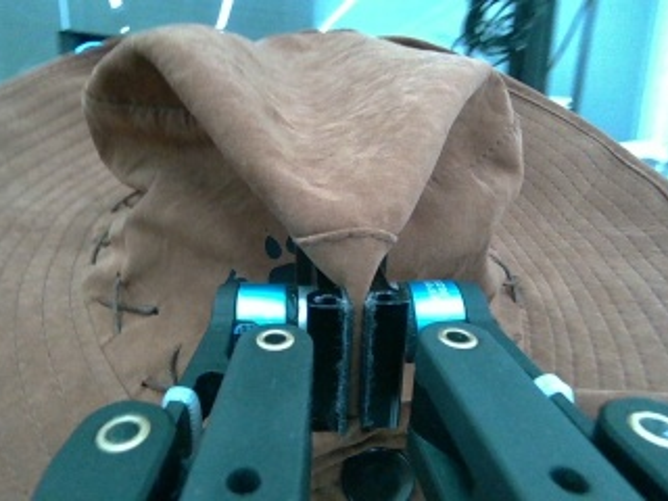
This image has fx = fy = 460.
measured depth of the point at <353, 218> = 91 mm
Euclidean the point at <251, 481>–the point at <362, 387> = 47 mm
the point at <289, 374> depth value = 64 mm
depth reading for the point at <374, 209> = 93 mm
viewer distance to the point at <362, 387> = 92 mm
